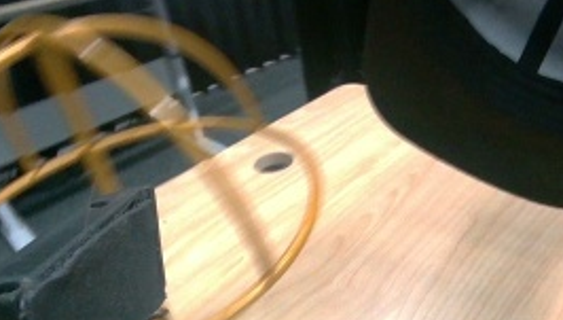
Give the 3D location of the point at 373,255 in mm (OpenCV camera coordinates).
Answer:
(84, 87, 407)

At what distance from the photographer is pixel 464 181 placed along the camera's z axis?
0.480 m

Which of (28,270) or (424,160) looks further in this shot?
(424,160)

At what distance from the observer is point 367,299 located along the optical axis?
36.2 centimetres

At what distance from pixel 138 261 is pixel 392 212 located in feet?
1.315

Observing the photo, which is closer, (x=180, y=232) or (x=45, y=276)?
(x=45, y=276)

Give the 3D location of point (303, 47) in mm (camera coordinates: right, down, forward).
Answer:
(85, -391, 1644)

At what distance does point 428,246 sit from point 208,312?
0.658ft

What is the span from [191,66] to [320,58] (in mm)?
1075

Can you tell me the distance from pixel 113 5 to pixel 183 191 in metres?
1.688

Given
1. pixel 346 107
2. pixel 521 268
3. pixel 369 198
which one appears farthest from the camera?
pixel 346 107

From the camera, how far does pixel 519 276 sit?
0.351 metres

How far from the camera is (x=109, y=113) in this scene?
182.7 cm

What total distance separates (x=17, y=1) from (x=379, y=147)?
0.831 metres

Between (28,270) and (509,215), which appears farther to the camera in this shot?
(509,215)

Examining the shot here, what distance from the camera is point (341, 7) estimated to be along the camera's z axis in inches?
59.54

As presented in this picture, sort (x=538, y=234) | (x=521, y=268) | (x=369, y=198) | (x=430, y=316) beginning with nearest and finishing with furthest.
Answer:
(x=430, y=316), (x=521, y=268), (x=538, y=234), (x=369, y=198)

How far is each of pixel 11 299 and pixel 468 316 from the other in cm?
33.8

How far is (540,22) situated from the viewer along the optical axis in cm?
25.7

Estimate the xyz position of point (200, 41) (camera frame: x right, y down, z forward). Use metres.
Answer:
(-0.405, -0.604, 2.470)

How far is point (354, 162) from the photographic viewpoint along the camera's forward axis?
55.6 centimetres

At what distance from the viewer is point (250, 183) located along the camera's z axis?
1.824 ft

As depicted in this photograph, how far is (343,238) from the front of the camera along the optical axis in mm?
434
